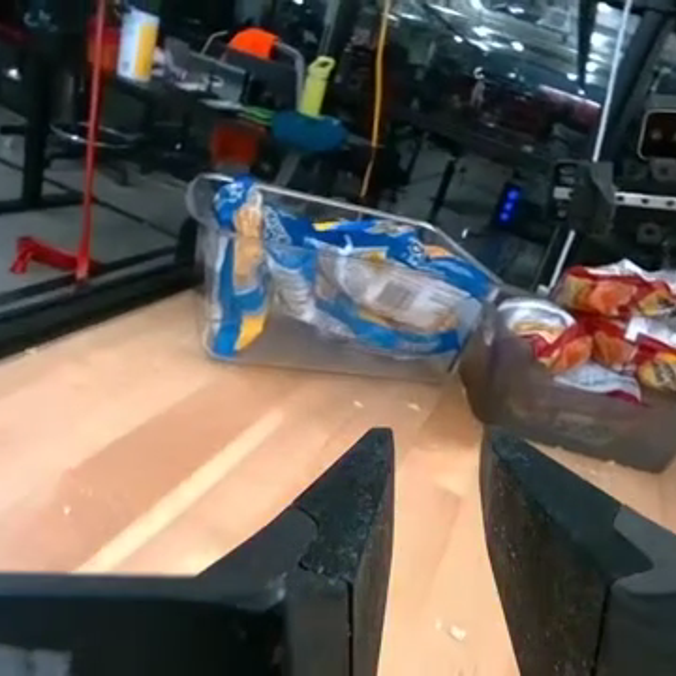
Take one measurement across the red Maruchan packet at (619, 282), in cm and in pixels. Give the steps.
Physical size ≈ 4.3 cm
Opposite edges: (619, 261), (619, 316)
Apparent size = 316 − 261 = 55 px
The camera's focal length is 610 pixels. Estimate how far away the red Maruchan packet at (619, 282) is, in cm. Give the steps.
Distance = focal length × physical size / apparent size = 610 × 4.3 / 55 = 47.7 cm
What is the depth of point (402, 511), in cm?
37.1
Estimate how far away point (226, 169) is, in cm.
283.4
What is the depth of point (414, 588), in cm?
31.7
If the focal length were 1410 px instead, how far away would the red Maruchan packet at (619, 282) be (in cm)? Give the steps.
Distance = focal length × physical size / apparent size = 1410 × 4.3 / 55 = 110.2 cm
